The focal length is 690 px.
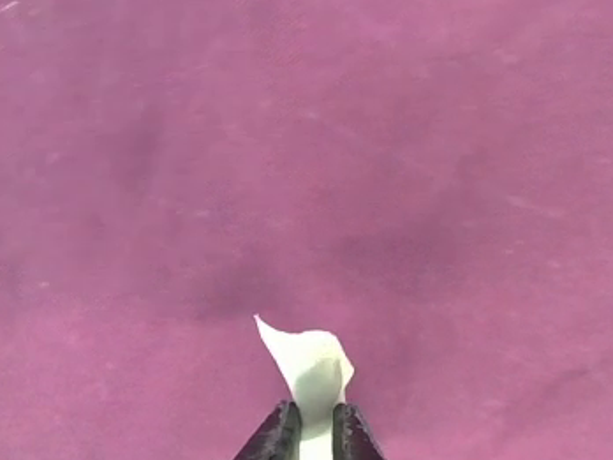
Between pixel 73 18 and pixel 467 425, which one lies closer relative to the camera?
pixel 73 18

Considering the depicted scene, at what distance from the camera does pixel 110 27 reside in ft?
0.454

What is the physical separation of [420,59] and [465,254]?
4.8cm

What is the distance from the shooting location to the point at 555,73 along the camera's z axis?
0.449ft

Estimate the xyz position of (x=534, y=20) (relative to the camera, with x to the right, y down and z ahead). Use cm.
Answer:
(4.4, -4.0, 13.2)

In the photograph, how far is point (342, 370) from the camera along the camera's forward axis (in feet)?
0.444

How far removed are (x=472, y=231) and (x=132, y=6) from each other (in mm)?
85

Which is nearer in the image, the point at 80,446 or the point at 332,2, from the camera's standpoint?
the point at 332,2

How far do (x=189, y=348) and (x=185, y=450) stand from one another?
0.139 ft

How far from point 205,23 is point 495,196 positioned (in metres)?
0.071

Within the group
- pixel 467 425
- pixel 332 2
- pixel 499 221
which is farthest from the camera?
pixel 467 425

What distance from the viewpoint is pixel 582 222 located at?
154 mm

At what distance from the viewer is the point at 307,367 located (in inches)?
5.25

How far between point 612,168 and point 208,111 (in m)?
0.087

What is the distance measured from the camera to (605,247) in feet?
0.516

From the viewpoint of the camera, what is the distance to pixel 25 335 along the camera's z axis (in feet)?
0.602

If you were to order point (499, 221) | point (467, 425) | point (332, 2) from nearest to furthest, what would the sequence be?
point (332, 2)
point (499, 221)
point (467, 425)

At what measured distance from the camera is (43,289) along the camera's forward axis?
0.174 m

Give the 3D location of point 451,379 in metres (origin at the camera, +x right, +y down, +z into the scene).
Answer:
(0.040, 0.041, 0.183)

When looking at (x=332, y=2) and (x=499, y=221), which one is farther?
(x=499, y=221)

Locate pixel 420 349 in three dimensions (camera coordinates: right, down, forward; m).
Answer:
(0.030, 0.032, 0.177)

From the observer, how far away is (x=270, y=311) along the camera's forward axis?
0.570 ft

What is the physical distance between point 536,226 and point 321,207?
50 mm
